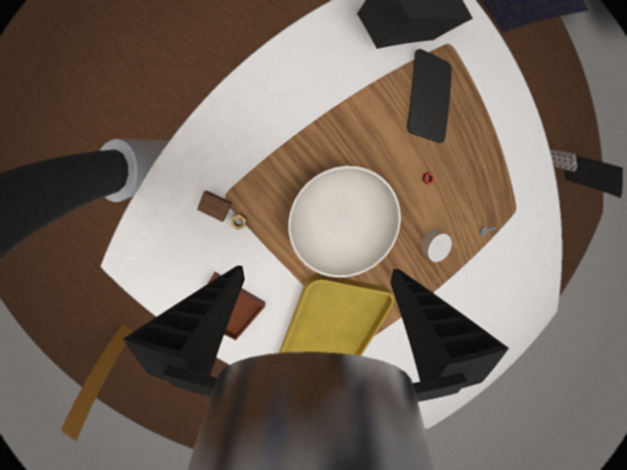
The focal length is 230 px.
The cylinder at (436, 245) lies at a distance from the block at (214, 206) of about 33.1 centimetres.
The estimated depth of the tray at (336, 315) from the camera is 37.3 centimetres.
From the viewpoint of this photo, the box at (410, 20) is 15.2 centimetres away.
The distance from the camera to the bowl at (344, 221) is 31.5 centimetres.
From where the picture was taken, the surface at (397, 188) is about 31.3 centimetres away.
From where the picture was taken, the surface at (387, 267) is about 35.7 centimetres away.
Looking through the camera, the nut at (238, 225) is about 29.6 centimetres away.
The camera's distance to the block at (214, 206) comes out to 27.3 centimetres.
